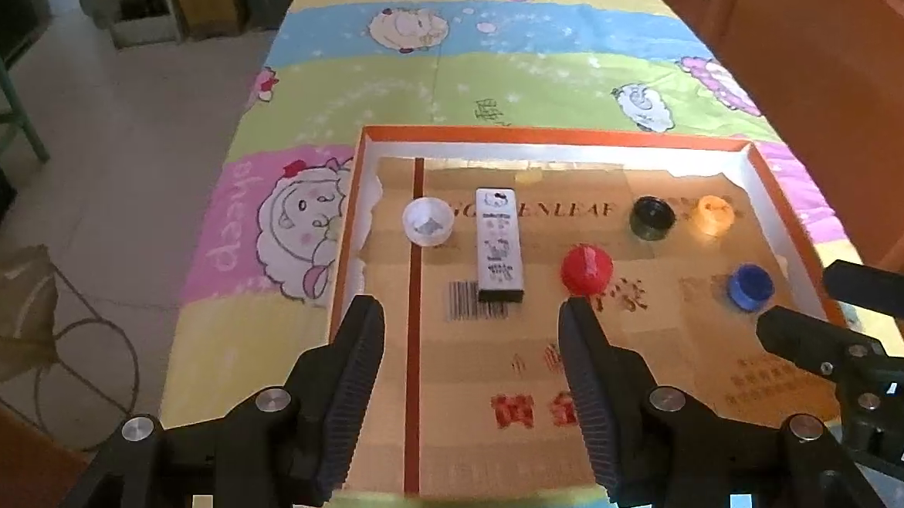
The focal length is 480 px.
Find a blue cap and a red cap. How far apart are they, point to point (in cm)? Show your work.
Blue cap: at (751, 284), depth ≈ 26.0 cm
Red cap: at (588, 267), depth ≈ 26.5 cm
Gap in the image plane ≈ 11.0 cm
Depth gap = 26.5 − 26.0 = 0.5 cm
Distance = √(gap in the image plane² + depth gap²) = √(11.0² + 0.5²) = 11.0 cm
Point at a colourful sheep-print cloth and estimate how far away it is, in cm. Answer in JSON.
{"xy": [416, 44], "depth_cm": 46.2}
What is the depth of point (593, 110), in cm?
39.9
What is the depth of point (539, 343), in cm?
24.3
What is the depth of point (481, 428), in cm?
20.2
